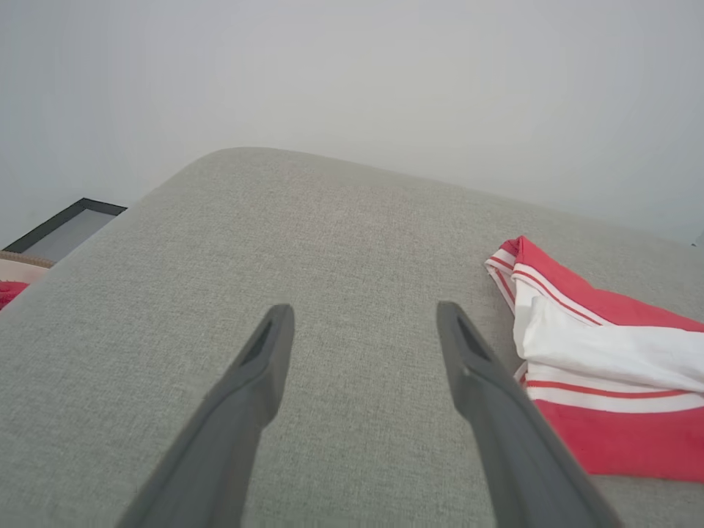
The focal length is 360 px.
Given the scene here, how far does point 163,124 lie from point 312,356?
0.758 m

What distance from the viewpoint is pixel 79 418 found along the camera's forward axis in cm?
19.7

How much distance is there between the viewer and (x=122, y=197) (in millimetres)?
926

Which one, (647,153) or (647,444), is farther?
(647,153)

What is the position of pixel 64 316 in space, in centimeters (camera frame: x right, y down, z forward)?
(-19.3, 3.5, 24.5)

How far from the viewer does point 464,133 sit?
0.664 metres

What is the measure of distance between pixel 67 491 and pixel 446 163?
0.703m

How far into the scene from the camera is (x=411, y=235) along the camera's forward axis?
0.315 meters

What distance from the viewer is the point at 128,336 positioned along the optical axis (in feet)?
0.761

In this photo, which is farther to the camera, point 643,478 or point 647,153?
point 647,153

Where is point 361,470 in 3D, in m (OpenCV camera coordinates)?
(0.005, 0.104, 0.182)

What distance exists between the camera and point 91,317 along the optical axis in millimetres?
243

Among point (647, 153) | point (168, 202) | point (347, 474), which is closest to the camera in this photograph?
point (347, 474)

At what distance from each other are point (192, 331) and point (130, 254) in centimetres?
10.6

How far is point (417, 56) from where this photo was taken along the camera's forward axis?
1.930 feet

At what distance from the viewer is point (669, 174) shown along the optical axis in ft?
1.985

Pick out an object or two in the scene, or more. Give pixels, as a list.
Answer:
- garment [635, 396]

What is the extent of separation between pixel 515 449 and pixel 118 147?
96.6 cm
